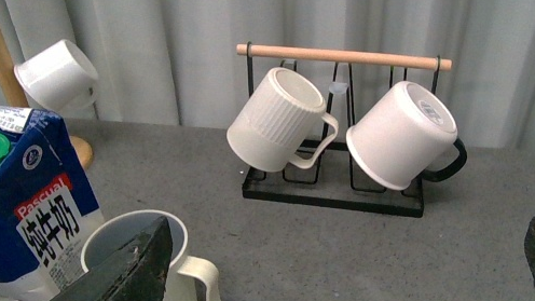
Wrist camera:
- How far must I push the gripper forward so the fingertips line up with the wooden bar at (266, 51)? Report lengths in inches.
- Around 16.3 inches.
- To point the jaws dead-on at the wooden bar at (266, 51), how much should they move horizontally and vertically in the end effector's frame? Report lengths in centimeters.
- Left: 5.4 centimeters / down: 10.3 centimeters.
